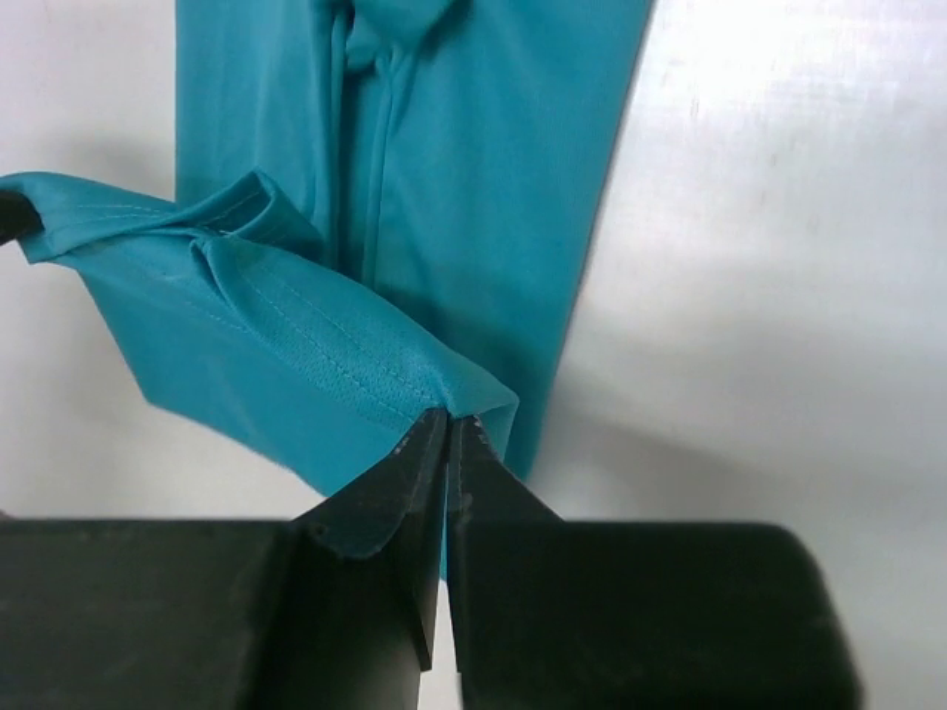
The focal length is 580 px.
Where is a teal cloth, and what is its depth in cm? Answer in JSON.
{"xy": [366, 255], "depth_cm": 25.1}
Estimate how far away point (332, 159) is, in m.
0.241
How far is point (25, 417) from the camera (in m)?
0.434
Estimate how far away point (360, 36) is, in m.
0.224
